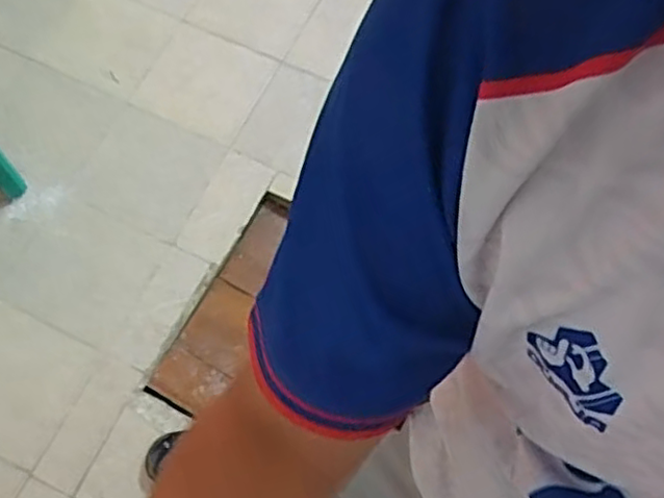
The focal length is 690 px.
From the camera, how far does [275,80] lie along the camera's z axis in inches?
72.64

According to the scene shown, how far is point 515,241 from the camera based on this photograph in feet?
0.79

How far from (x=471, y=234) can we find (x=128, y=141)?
1.72 metres

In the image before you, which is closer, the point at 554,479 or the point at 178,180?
the point at 554,479

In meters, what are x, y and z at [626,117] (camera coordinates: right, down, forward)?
(0.081, -0.036, 0.213)

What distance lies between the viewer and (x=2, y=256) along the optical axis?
1.59m

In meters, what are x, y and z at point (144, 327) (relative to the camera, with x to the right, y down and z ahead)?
(-0.435, 0.182, 1.544)

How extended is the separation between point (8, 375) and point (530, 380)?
1.44m

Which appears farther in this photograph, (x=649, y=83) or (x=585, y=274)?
(x=585, y=274)

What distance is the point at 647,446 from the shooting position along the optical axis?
0.26m

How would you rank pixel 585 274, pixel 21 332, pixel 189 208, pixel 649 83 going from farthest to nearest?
pixel 189 208, pixel 21 332, pixel 585 274, pixel 649 83

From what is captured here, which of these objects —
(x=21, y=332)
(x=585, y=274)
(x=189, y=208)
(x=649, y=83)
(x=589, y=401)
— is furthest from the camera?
(x=189, y=208)

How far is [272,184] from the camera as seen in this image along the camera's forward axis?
1.76 m

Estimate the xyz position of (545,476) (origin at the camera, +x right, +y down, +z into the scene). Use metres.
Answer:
(0.106, 0.116, 0.363)

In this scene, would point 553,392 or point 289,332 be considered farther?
point 289,332

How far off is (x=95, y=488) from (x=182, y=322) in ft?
1.36

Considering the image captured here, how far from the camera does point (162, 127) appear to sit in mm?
1884

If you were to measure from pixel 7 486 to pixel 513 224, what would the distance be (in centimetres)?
144.1

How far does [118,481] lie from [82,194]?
741 millimetres

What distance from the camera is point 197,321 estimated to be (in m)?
1.57

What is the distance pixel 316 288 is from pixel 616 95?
0.506 ft

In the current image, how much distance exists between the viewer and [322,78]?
6.294 ft

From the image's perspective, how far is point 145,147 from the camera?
182.8 cm
